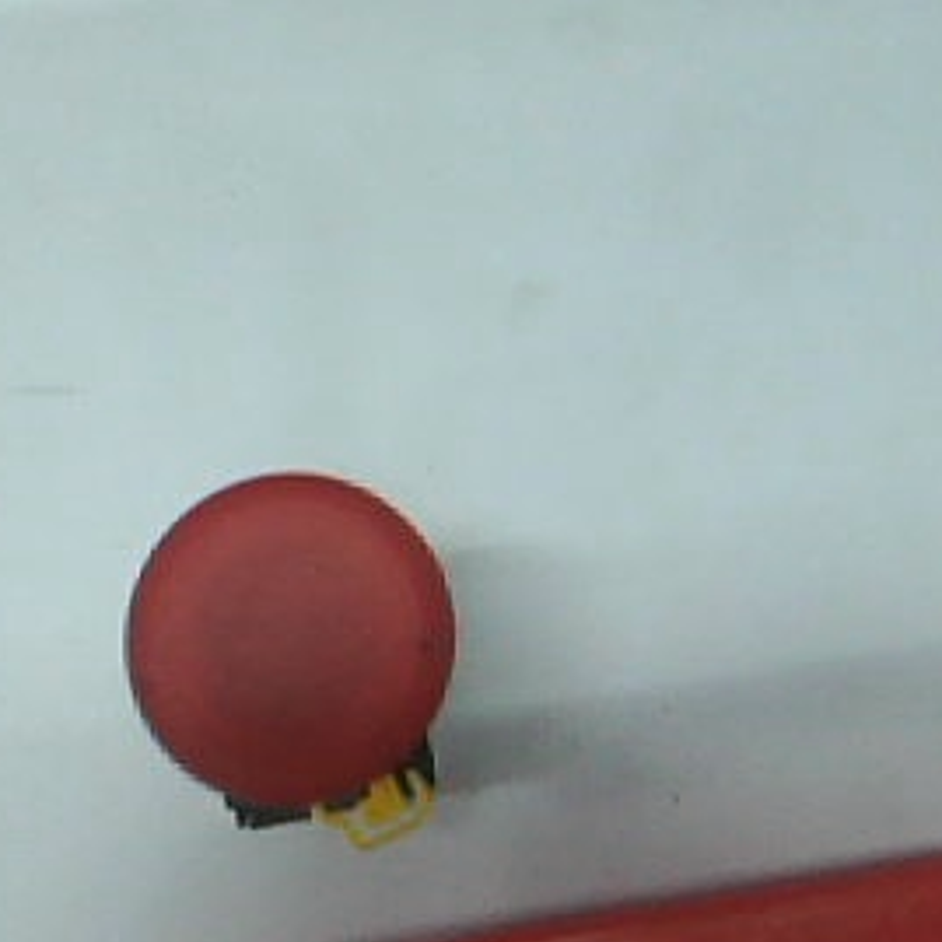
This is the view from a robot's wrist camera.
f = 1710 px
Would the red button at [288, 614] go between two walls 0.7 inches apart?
No.

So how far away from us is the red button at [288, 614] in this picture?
8 inches.

